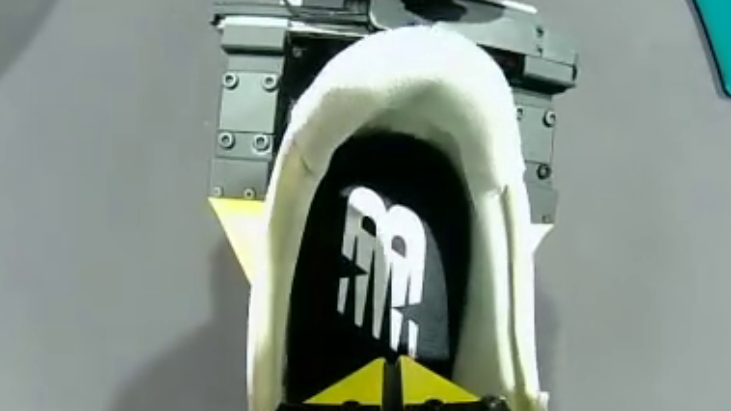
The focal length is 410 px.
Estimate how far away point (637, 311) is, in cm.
19.3
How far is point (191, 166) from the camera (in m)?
0.178
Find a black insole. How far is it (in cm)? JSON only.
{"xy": [377, 290], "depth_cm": 13.8}
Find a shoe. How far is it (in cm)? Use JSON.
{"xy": [398, 242], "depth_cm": 14.1}
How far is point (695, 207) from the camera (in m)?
0.207
